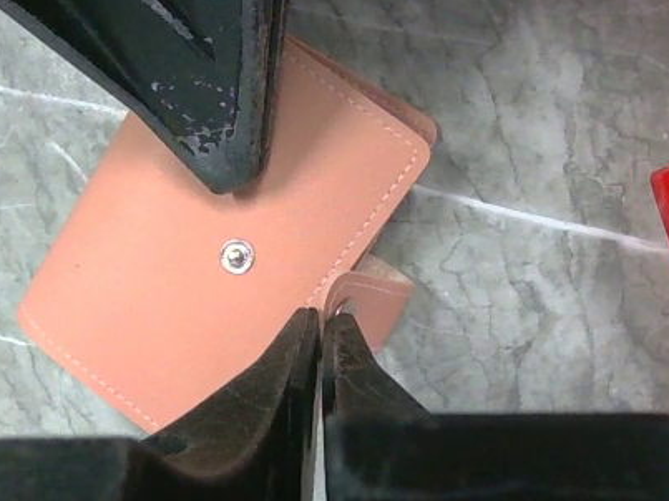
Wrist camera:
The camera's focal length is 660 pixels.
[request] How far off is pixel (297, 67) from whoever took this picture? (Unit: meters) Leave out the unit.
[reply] 0.16
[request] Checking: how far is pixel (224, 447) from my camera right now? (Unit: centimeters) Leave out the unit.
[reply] 8
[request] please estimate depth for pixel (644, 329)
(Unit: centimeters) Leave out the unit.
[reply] 18
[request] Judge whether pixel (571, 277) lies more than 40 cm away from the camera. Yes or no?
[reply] no
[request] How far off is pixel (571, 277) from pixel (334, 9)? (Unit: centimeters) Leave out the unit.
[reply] 10
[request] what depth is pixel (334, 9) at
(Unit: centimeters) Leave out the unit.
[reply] 18
